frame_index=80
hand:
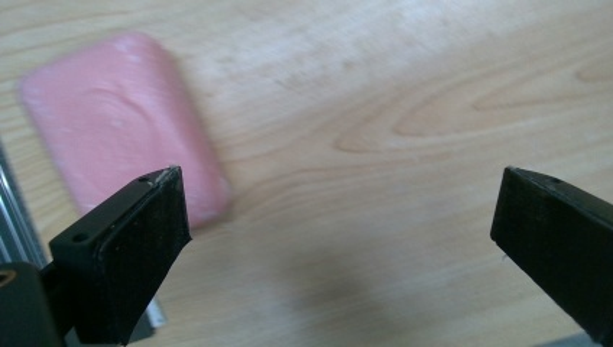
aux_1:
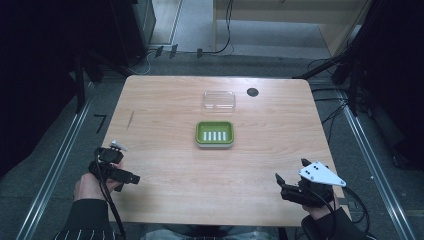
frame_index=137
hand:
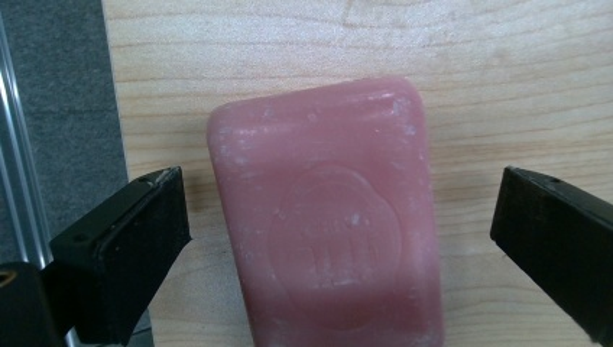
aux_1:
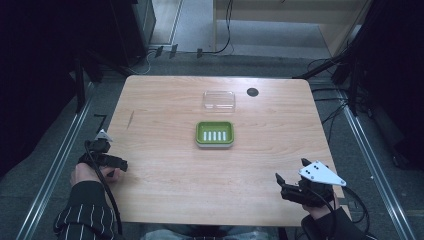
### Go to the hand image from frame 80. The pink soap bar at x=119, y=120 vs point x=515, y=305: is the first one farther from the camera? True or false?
False.

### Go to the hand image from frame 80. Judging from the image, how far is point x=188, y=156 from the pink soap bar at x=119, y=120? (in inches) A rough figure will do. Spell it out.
One inch.

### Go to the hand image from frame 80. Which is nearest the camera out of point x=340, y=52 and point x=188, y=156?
Point x=188, y=156.

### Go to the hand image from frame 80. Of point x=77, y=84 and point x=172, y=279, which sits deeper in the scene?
Point x=172, y=279.

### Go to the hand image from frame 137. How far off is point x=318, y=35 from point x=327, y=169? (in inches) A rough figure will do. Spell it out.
Two inches.

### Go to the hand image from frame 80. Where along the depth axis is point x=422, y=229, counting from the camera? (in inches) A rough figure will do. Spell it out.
Six inches.

